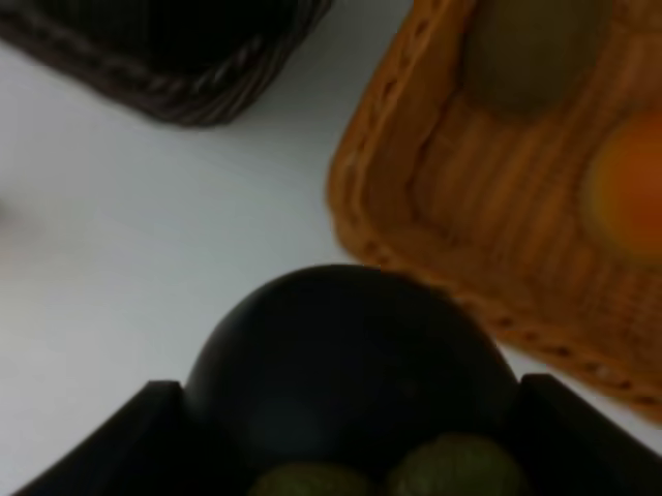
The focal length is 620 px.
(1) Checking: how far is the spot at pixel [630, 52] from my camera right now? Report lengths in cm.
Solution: 30.5
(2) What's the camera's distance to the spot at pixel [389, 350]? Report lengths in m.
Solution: 0.097
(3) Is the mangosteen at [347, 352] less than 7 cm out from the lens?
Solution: No
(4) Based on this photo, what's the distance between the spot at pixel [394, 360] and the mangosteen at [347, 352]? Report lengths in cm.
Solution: 0.7
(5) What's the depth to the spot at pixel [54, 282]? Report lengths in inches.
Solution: 12.1
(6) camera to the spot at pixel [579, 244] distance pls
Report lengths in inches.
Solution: 11.8
